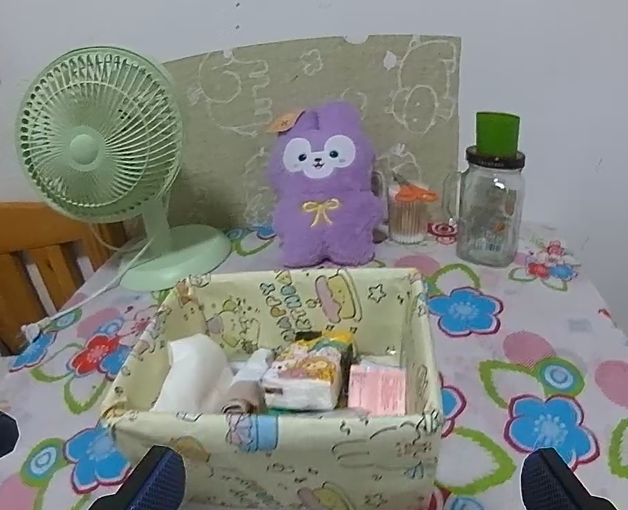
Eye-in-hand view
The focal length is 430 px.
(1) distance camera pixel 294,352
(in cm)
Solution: The depth is 30.7 cm.
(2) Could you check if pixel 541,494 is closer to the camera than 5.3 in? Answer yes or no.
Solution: yes
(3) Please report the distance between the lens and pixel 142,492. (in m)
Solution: About 0.081 m from the camera.
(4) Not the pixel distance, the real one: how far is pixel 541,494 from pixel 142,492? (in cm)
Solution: Around 9.8 cm.
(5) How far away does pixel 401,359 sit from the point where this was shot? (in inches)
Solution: 13.0 in or so.
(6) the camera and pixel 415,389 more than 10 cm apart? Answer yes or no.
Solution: yes
